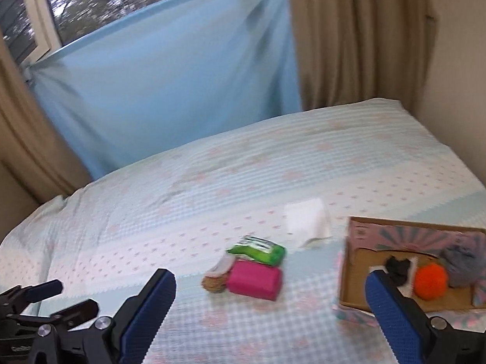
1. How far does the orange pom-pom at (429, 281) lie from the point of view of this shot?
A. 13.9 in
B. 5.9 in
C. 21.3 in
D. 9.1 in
A
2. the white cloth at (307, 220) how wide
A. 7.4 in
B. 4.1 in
B
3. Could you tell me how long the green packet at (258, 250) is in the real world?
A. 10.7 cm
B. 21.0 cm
A
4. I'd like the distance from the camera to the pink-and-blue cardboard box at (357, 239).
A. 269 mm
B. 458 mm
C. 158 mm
B
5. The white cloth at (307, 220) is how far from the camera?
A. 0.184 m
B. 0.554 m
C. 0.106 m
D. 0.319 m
B
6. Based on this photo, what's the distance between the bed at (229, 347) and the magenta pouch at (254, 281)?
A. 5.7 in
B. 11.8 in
A
